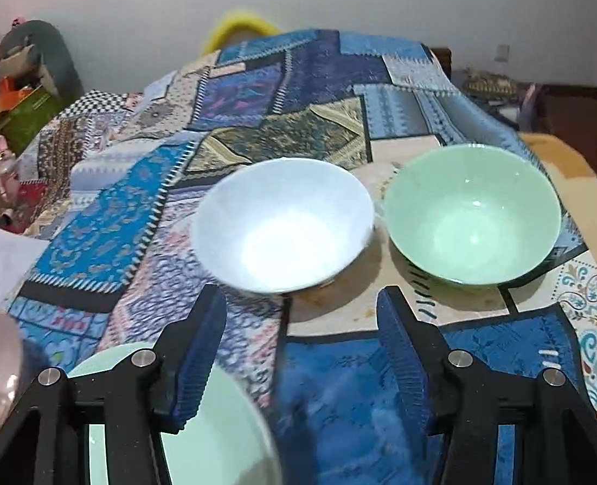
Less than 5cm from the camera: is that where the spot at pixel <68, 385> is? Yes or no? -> No
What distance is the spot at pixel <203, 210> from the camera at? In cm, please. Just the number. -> 27.7
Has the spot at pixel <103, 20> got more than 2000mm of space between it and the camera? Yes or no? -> No
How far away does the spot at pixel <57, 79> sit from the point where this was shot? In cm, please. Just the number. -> 116.2
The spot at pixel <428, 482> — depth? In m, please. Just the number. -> 0.149
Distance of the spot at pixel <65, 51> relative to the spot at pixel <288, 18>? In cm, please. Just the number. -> 111.6
